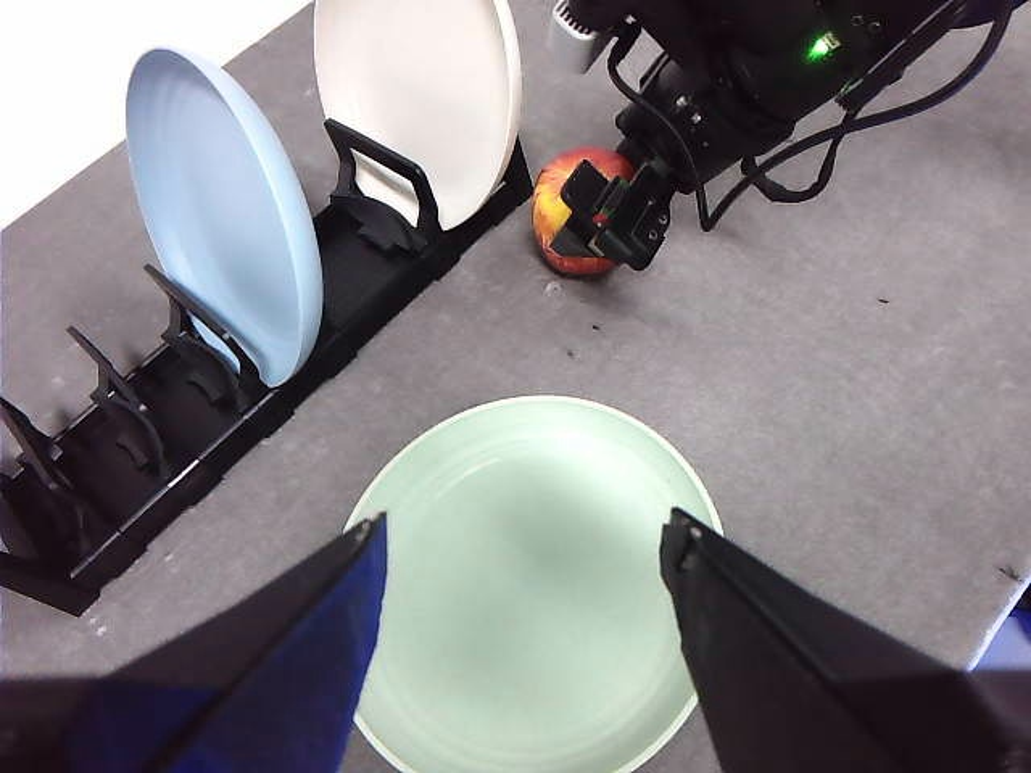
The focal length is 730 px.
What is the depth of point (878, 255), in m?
0.446
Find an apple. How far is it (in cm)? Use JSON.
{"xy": [545, 216], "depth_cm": 44.7}
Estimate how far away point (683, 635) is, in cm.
12.0
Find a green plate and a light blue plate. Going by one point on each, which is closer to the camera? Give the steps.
Green plate: pixel (527, 656), depth ~ 35.9 cm
Light blue plate: pixel (227, 218), depth ~ 46.0 cm
Compare the depths: 35.9 < 46.0
Closer: green plate
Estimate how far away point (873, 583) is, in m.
0.347
